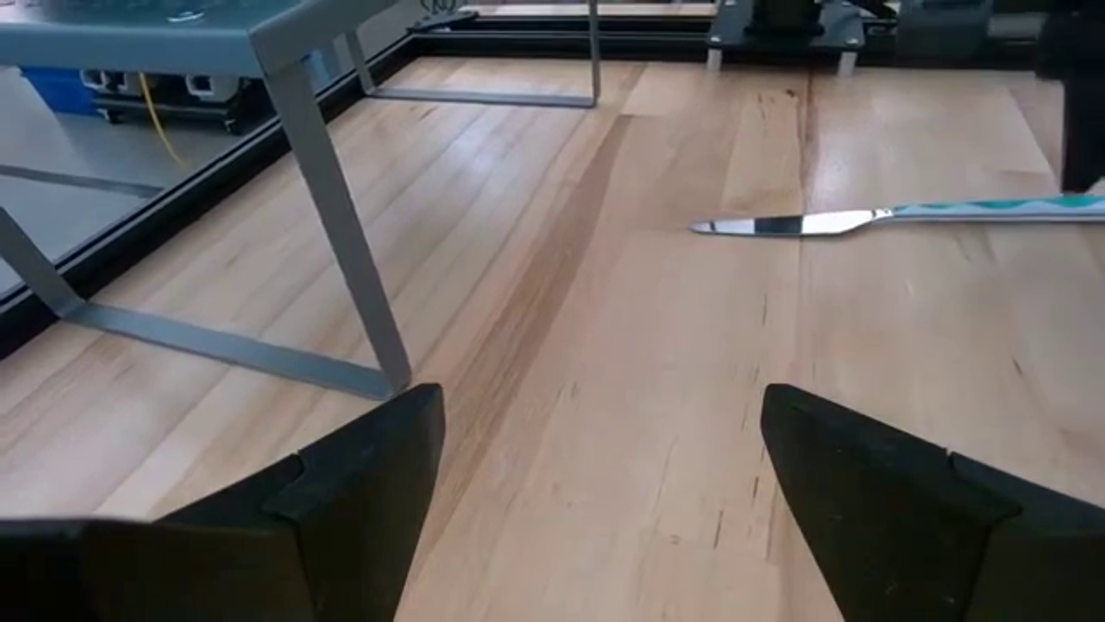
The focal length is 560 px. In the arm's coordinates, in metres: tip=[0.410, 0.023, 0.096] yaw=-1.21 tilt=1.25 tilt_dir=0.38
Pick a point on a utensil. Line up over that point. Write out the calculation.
Utensil: at (864, 218)
Spot straight below the gripper: below the picture
Error right in the picture: about 0.155 m
Error up in the picture: about 0.205 m
Picture right, in the arm's axes = (cos(yaw), sin(yaw)) = (cos(-1.21), sin(-1.21)) = (0.353, -0.936)
Picture up, in the arm's axes = (-sin(yaw), cos(yaw)) = (0.936, 0.353)
Move = error right * picture right + error up * picture up = 0.155 * (0.353, -0.936) + 0.205 * (0.936, 0.353) = (0.247, -0.073) m
Goal = tip + move = (0.410, 0.023) + (0.247, -0.073) = (0.657, -0.050) m
Length of the move = sqrt(0.247^2 + (-0.073)^2) = 0.258 m
Lined up before moving (within 0.02 m)? 0.258 >= 0.02, so no
